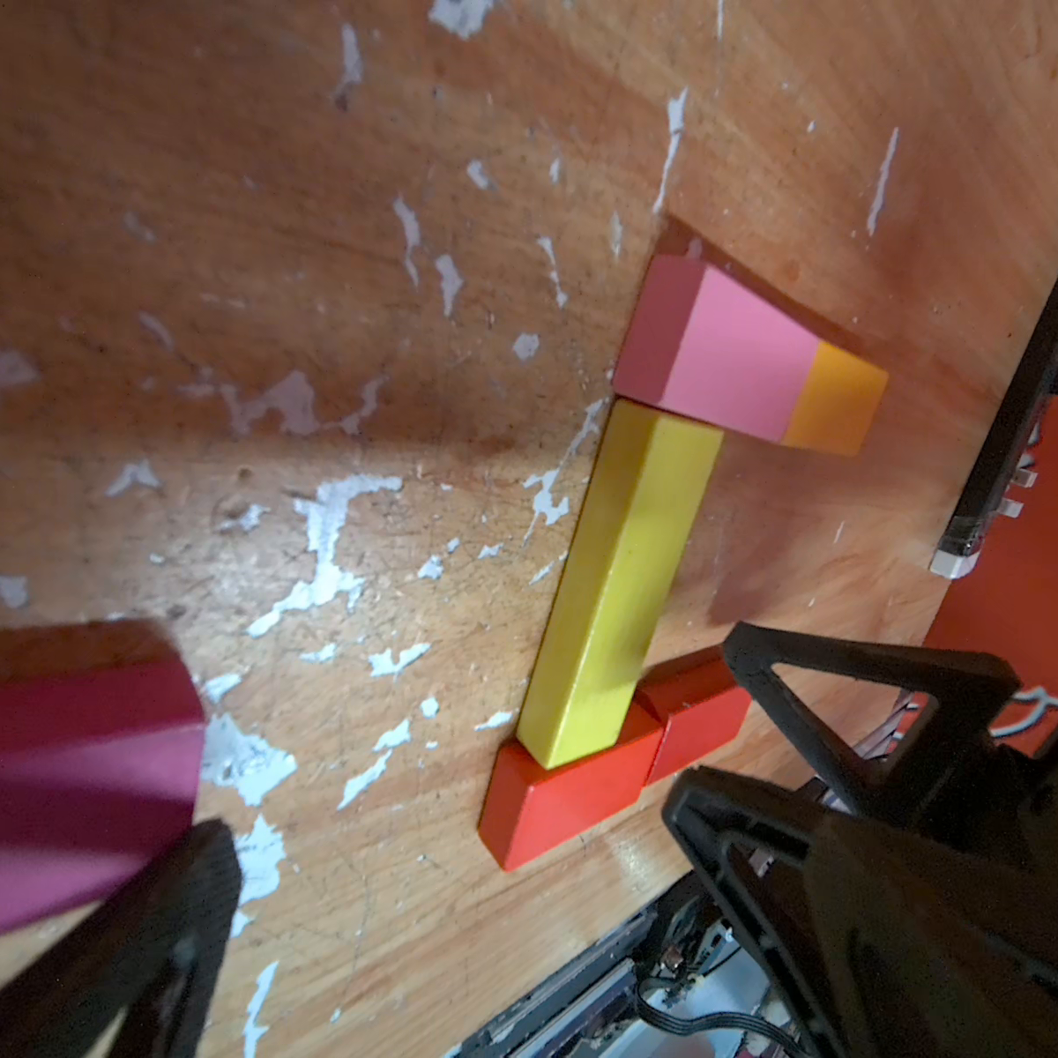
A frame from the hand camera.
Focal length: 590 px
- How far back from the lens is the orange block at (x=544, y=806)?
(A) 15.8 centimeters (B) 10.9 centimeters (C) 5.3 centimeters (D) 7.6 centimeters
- A
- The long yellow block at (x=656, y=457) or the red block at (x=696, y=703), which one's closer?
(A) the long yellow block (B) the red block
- A
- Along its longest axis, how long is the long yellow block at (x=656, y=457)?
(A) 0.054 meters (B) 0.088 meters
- B
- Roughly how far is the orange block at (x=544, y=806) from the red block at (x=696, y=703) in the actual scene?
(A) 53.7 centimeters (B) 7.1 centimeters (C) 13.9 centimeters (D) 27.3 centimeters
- B
